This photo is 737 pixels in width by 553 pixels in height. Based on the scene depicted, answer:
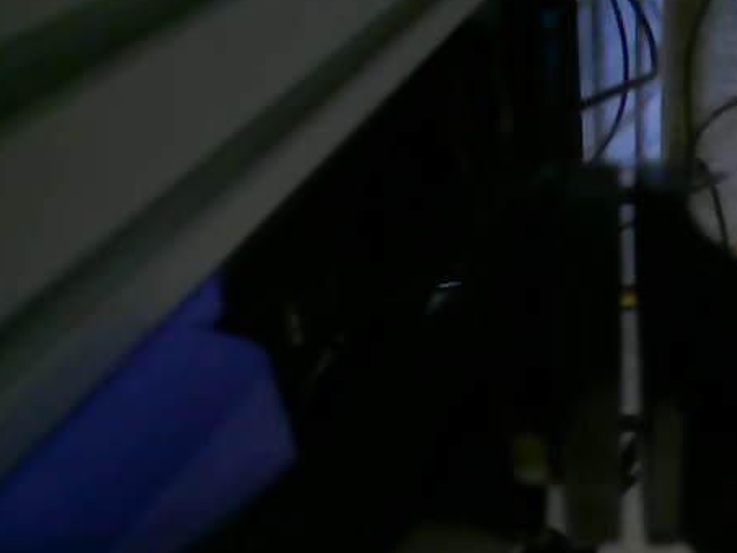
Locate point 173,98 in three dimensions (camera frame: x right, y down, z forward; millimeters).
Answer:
(-31, -30, 165)

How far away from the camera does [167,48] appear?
164 millimetres

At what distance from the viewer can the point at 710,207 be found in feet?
2.403

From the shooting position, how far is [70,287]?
0.492ft

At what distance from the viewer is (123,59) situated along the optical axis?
158 millimetres

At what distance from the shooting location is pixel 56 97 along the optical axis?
0.149 metres

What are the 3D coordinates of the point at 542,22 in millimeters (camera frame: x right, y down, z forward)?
(123, -181, 627)

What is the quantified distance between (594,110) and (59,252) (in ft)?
1.861

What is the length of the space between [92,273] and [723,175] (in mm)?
657

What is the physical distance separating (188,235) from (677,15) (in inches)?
22.25

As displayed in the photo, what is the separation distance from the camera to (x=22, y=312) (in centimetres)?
14.4

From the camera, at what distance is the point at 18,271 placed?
0.144 m

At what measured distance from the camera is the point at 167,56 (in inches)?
6.46

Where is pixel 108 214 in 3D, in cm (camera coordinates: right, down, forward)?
(-3.8, -1.0, 15.6)

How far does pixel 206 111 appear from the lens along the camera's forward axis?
0.565 ft
